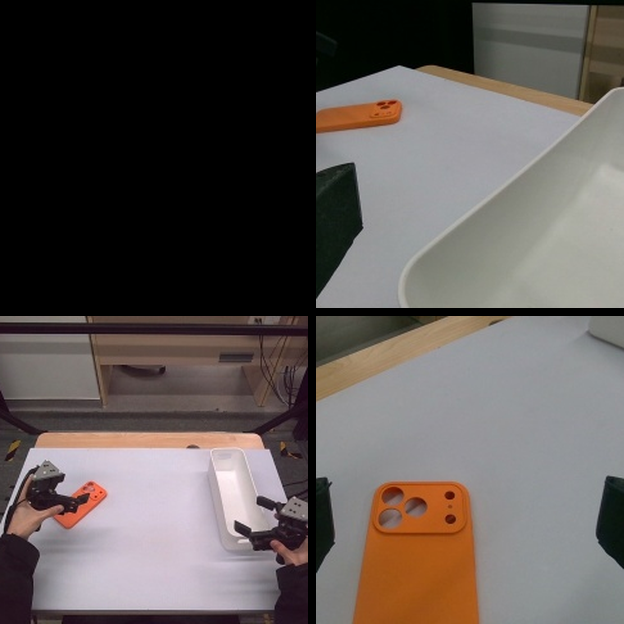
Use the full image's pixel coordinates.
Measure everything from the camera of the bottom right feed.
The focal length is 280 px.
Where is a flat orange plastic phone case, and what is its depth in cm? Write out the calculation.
Position in the image: (420, 560)
Edge pixels: (363, 553), (474, 553)
Size in pixels = 474 − 363 = 111 px
True size ≈ 7.5 cm
Depth = focal length × true size / size in pixels = 280 × 7.5 / 111 = 18.9 cm
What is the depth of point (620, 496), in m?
0.072
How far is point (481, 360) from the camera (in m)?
0.351
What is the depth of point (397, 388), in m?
0.319
